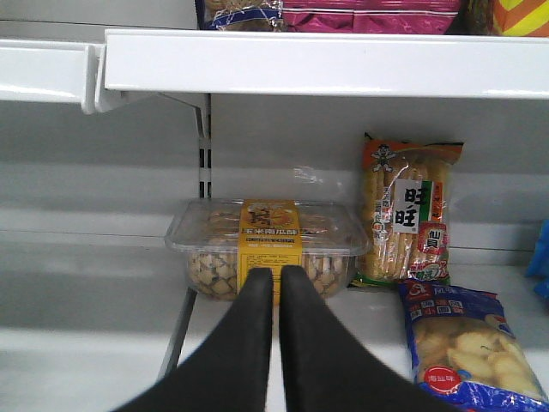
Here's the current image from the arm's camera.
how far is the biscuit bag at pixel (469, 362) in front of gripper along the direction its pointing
roughly 203 mm
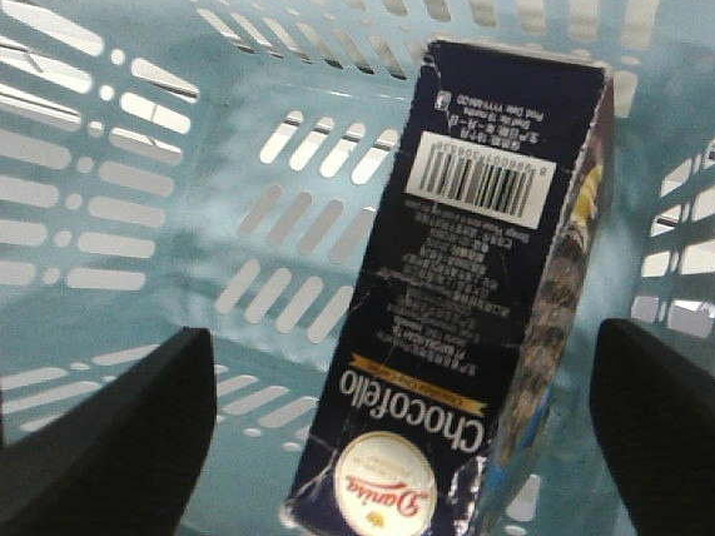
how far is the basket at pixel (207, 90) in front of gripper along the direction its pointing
roughly 243 mm
